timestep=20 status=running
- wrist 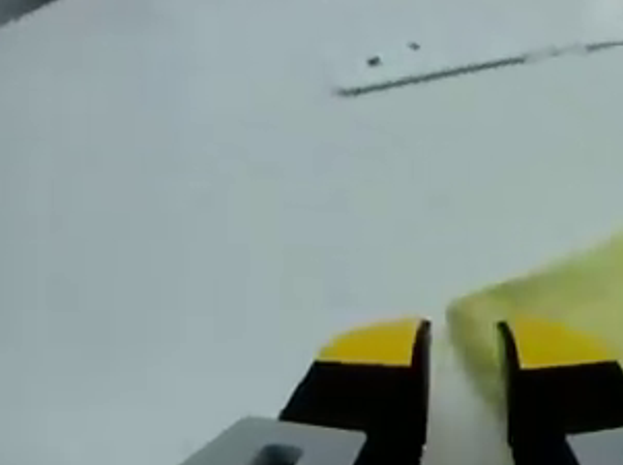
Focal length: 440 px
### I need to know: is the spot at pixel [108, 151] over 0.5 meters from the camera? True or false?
false

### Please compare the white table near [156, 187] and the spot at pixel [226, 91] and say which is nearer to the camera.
the white table near [156, 187]

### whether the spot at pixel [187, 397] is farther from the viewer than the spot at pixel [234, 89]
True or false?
false

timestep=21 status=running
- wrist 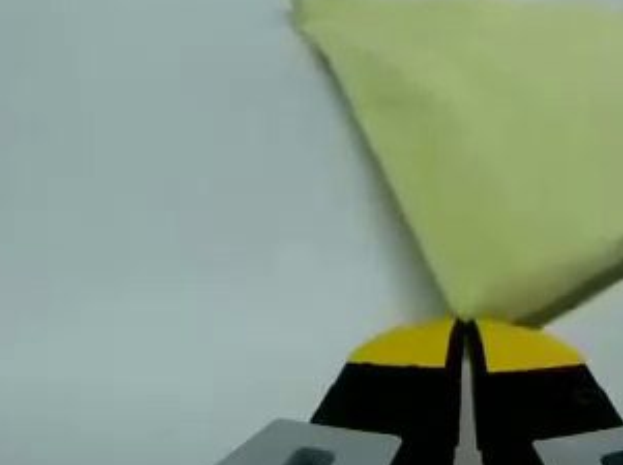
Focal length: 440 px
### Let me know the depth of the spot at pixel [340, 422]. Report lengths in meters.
0.076 meters

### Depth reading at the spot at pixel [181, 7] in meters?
0.240 meters

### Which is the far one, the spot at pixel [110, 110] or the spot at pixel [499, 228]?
the spot at pixel [110, 110]

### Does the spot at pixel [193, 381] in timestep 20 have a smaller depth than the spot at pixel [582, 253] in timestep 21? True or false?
false

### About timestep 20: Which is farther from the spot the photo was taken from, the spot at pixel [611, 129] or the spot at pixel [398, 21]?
the spot at pixel [398, 21]

